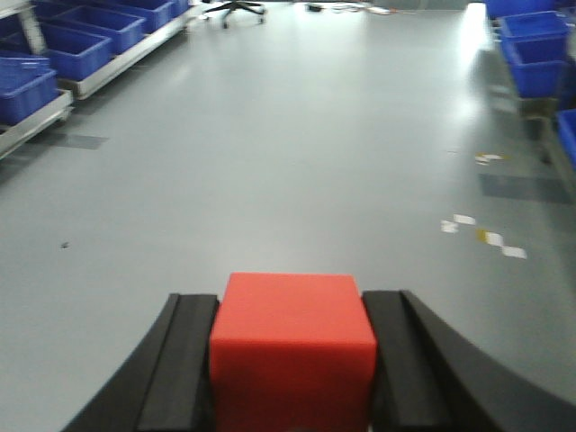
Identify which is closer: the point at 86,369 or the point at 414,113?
the point at 86,369

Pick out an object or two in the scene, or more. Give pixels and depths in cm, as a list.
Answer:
- steel rack (56, 101): 242.7 cm

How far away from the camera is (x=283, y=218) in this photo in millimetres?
1763

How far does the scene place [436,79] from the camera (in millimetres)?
2714

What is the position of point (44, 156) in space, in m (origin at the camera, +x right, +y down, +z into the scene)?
(-1.251, -0.233, 2.312)

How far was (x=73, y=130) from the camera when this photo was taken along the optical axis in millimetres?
2532

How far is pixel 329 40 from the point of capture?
11.303 ft

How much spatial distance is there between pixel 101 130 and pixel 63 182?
19.68 inches

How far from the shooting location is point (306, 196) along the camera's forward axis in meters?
1.865

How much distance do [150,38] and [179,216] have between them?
6.036 ft

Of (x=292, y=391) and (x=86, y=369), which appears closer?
(x=292, y=391)

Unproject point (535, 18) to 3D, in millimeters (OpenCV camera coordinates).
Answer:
(1331, -982, 2404)

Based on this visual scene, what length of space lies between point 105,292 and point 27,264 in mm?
383

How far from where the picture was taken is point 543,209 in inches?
66.66

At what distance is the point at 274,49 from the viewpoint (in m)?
3.390

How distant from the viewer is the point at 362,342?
0.094 m

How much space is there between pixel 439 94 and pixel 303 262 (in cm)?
152.6

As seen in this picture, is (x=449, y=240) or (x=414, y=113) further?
(x=414, y=113)
